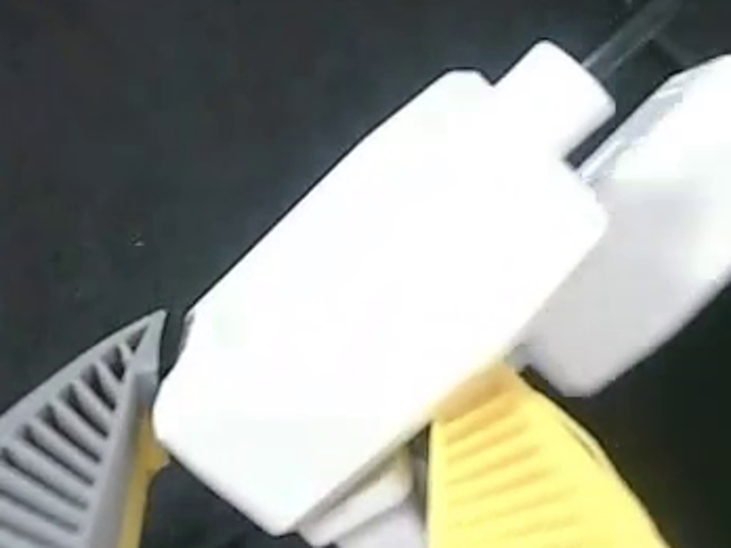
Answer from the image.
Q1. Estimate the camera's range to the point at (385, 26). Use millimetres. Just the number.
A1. 155

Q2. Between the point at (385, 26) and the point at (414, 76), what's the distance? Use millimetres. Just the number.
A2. 10

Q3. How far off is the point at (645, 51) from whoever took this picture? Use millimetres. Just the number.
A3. 154

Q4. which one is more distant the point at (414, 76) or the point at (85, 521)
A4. point at (414, 76)

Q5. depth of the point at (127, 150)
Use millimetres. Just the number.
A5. 155

